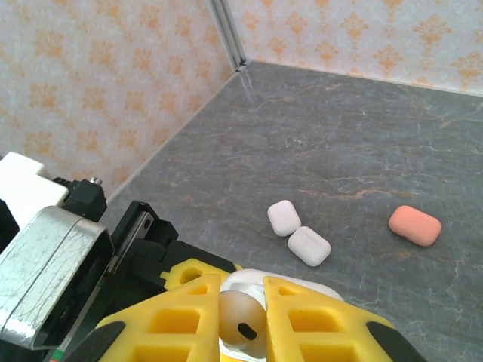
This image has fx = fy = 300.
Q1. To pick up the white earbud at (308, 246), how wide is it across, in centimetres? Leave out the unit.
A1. 5.7

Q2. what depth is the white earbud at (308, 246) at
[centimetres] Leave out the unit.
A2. 42.6

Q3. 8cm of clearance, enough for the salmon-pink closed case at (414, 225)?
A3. yes

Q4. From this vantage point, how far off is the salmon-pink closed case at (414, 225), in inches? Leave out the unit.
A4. 15.6

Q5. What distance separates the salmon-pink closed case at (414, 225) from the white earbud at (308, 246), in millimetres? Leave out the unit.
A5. 146

